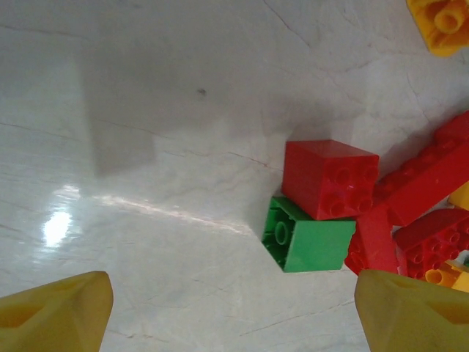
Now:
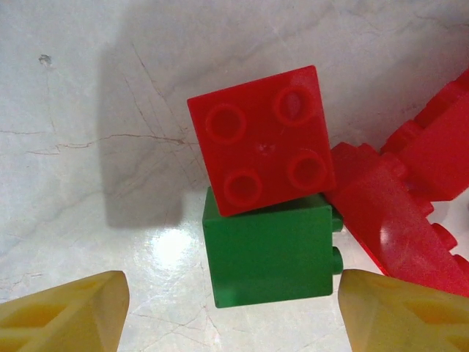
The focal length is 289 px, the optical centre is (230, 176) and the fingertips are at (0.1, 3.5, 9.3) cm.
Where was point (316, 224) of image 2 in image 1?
[348, 229]
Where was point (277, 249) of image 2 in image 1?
[326, 241]
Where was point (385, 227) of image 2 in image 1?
[371, 236]
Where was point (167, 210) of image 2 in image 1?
[242, 208]
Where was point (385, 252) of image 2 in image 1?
[368, 249]
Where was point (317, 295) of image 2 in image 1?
[333, 269]
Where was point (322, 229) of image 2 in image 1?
[349, 233]
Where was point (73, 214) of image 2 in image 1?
[176, 200]
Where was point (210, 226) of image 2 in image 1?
[307, 224]
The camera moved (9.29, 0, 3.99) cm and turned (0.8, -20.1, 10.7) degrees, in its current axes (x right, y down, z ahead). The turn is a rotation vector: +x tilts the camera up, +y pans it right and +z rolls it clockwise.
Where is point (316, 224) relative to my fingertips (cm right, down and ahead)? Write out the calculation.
Same point in image 1: (348, 229)
Lens distortion: small
Without the rotation = (348, 229) rotated by (-0.8, 20.1, -10.7) degrees = (505, 207)
Shift in x = 505 - 316 = 189 px
Pixels from centre = 505 - 230 = 275 px
Depth = (focal length * move right - pixels from centre * move ahead) / shift = (289 * 9.29 - 275 * 3.99) / 189 = (2684.81 - 1097.25) / 189 = 1587.56 / 189 = 8.4 cm
Right of the camera = (x - centre x) * depth / focal length = (316 - 230) * 8.4 / 289 = 2.5 cm
Down from the camera = (y - centre y) * depth / focal length = (224 - 176) * 8.4 / 289 = 1.4 cm
From the fingertips = (right, down, depth) - fingertips = (2.5, 1.4, 8.4) - (0.1, 3.5, 9.3) = (2.4, -2.1, -0.9) cm
Is that point where the fingertips would close? no
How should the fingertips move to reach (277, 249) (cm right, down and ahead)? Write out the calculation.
Same point in image 1: (326, 241)
Lens distortion: small
Without the rotation = (326, 241) rotated by (-0.8, 20.1, -10.7) degrees = (474, 226)
Shift in x = 474 - 277 = 197 px
Pixels from centre = 474 - 230 = 244 px
Depth = (focal length * move right - pixels from centre * move ahead) / shift = (289 * 9.29 - 244 * 3.99) / 197 = (2684.81 - 973.56) / 197 = 1711.25 / 197 = 8.7 cm
Right of the camera = (x - centre x) * depth / focal length = (277 - 230) * 8.7 / 289 = 1.4 cm
Down from the camera = (y - centre y) * depth / focal length = (249 - 176) * 8.7 / 289 = 2.2 cm
From the fingertips = (right, down, depth) - fingertips = (1.4, 2.2, 8.7) - (0.1, 3.5, 9.3) = (1.3, -1.3, -0.6) cm
Is that point where the fingertips would close? maybe
